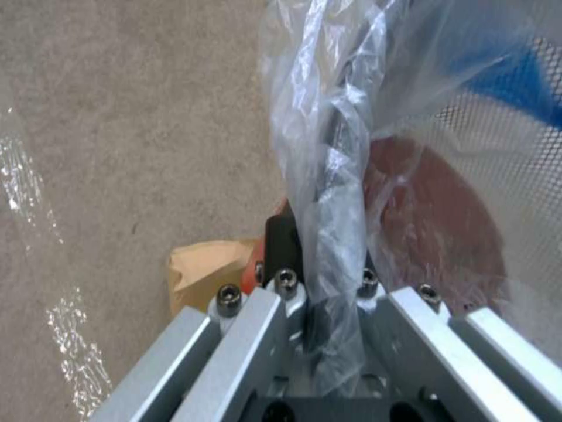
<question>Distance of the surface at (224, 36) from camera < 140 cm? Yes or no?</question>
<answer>Yes</answer>
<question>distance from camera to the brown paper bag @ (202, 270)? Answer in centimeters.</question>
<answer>Approximately 36.9 cm</answer>
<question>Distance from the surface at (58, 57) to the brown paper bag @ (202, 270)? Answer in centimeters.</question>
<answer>Approximately 37.9 cm</answer>
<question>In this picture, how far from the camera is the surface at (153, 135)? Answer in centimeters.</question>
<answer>Approximately 48.5 cm</answer>
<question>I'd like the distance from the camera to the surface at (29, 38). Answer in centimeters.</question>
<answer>Approximately 46.6 cm</answer>
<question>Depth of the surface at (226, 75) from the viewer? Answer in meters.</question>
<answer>Approximately 0.561 m</answer>
